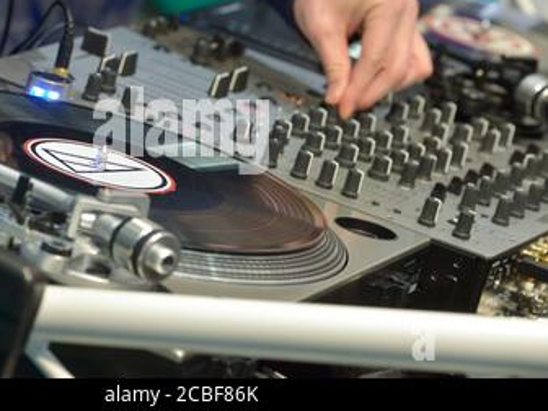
Point (x=351, y=2) is at a depth of 190 centimeters.
In camera coordinates, the turntable platter at (x=167, y=181) has a depth of 155 centimeters.
Of the record label at (x=100, y=165) and point (x=237, y=28), the lower depth value goes to the record label at (x=100, y=165).
The distance between the lens and point (x=284, y=238) is 151 centimeters.
